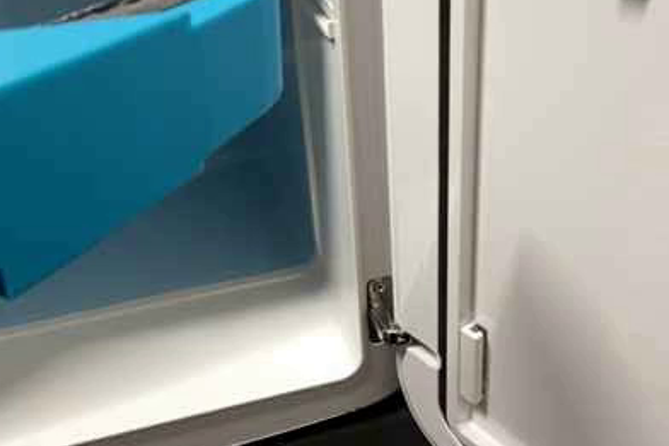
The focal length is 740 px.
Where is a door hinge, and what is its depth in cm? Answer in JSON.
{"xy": [386, 332], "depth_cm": 31.2}
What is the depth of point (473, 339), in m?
0.272
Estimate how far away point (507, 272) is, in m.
0.253
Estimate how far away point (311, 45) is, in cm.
31.6
